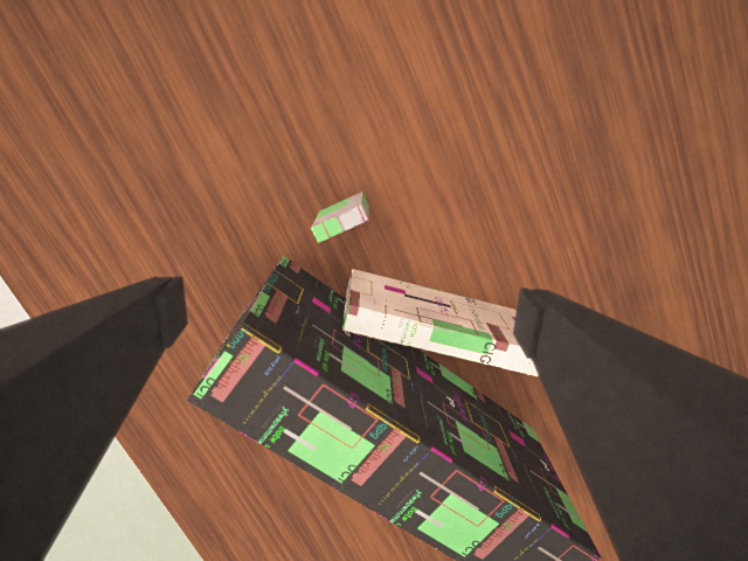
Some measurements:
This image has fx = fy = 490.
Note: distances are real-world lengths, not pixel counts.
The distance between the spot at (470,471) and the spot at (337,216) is 151 mm.
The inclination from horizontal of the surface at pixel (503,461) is 90°.
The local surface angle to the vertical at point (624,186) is 90°.
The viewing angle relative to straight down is 18°.
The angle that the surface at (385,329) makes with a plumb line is 90°.
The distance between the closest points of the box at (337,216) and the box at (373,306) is 35 mm.
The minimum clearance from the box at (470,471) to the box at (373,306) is 6 mm.
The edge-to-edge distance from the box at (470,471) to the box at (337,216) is 35 mm.
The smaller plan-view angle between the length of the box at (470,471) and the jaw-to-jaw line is 35°.
